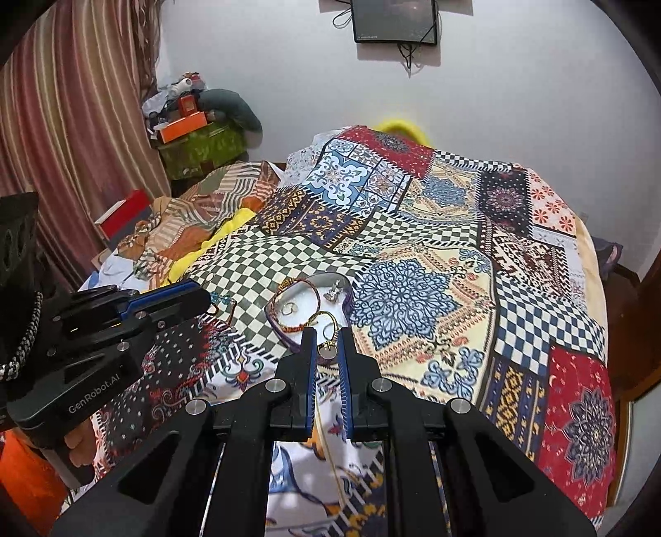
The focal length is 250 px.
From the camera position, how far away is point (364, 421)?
67 millimetres

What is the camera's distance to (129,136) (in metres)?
1.150

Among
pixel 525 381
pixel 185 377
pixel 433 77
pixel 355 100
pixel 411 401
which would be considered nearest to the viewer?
pixel 411 401

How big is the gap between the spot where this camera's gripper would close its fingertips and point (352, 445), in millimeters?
103

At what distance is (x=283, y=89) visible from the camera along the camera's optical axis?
1.223m

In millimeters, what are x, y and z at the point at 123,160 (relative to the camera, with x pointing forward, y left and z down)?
(1187, 1312, -742)

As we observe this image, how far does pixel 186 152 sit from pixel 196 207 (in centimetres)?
69.3

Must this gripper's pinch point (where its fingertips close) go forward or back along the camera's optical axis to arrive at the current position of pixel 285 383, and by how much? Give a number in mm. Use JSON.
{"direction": "back", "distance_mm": 52}

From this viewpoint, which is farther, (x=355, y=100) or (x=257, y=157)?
(x=257, y=157)

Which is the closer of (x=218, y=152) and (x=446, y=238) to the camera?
(x=446, y=238)

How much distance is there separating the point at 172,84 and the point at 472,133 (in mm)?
1939

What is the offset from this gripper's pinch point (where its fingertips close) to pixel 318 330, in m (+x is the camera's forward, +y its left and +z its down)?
(0.133, 0.005, 0.023)

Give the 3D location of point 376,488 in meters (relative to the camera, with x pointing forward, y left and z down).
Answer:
(0.131, -0.039, 0.155)

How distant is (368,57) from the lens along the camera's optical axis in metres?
0.924

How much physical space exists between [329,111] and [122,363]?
4.941 feet

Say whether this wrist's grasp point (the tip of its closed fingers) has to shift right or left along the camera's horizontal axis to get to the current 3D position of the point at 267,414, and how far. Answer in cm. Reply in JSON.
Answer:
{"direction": "left", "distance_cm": 1.7}

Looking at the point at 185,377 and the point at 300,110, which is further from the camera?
the point at 300,110

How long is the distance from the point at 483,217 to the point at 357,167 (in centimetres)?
28.9

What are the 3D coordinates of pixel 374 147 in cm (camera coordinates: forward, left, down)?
(57.8, -13.1, -31.6)

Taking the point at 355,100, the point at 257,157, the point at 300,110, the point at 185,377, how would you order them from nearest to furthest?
the point at 185,377 < the point at 355,100 < the point at 300,110 < the point at 257,157

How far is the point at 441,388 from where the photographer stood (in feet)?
0.597

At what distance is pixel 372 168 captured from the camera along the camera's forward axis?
20.62 inches

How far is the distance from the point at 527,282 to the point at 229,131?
1693mm

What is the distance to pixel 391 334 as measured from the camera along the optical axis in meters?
0.262

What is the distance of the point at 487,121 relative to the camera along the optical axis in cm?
89.7

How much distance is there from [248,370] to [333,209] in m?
0.344

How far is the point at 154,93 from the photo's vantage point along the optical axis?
1265 millimetres
